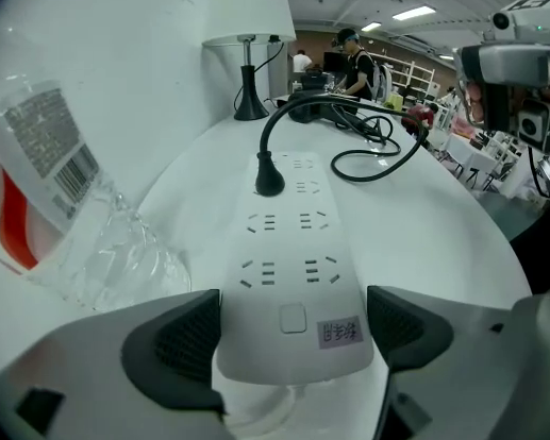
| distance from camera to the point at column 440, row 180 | 19.3 cm. |
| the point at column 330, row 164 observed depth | 22.8 cm. |
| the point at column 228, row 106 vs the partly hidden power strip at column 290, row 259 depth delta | 31.7 cm. |
